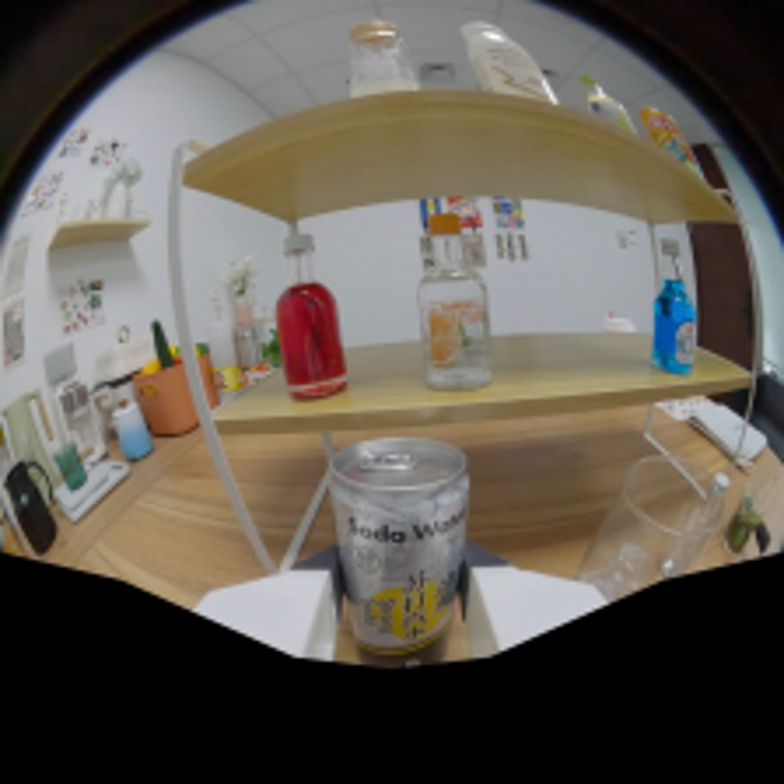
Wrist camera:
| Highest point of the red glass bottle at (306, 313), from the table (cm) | 25 |
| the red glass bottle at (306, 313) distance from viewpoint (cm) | 16 |
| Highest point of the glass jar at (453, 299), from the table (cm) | 25 |
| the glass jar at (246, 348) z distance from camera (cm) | 59 |
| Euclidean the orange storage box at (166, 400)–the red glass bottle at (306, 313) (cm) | 55 |
